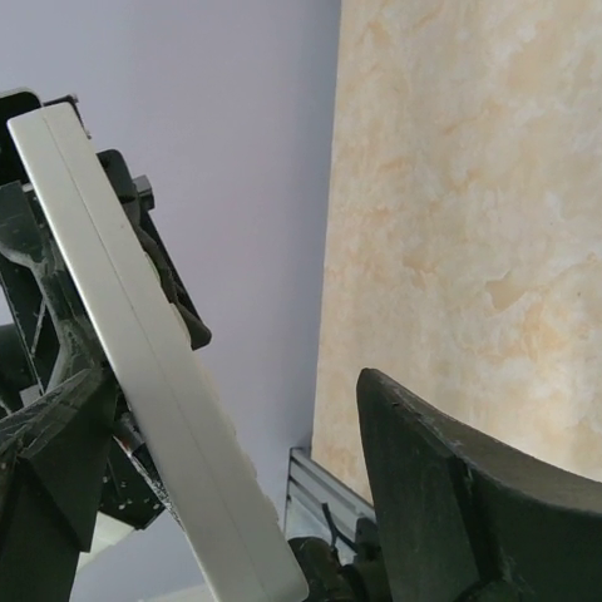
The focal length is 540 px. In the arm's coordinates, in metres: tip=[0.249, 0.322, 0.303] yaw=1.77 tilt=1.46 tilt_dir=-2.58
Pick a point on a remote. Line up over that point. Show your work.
Remote: at (142, 364)
Going straight down, the gripper lands: right of the picture
Gap right in the picture: about 0.014 m (measured in the arm's xy plane; from this camera angle, the point appears left of the landing spot)
Gap up in the picture: about -0.001 m
Picture right, in the arm's axes = (cos(yaw), sin(yaw)) = (cos(1.77), sin(1.77)) = (-0.198, 0.980)
Picture up, in the arm's axes = (-sin(yaw), cos(yaw)) = (-0.980, -0.198)
Move = gap right * picture right + gap up * picture up = 0.014 * (-0.198, 0.980) + (-0.001) * (-0.980, -0.198) = (-0.002, 0.014) m
New position = tip + move = (0.249, 0.322) + (-0.002, 0.014) = (0.247, 0.336) m
Distance to move = sqrt((-0.002)^2 + 0.014^2) = 0.014 m
Lined up already (within 0.02 m)? 0.014 < 0.02, so yes
